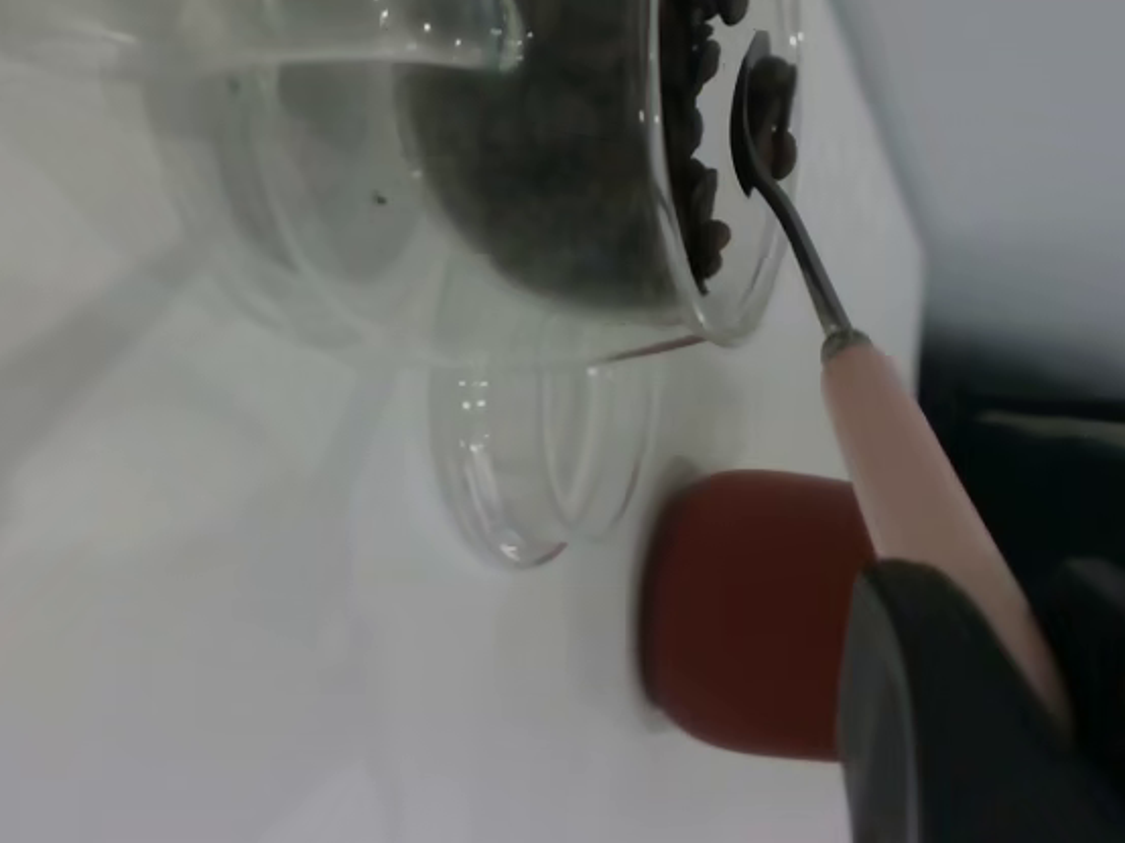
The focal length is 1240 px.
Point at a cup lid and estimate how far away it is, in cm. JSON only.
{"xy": [537, 460], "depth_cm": 33.3}
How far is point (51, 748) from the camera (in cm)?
18.8
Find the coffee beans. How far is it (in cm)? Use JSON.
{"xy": [711, 51], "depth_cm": 23.1}
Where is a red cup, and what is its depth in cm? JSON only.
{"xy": [748, 608], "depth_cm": 37.8}
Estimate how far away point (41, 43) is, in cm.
18.1
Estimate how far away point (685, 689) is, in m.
0.389
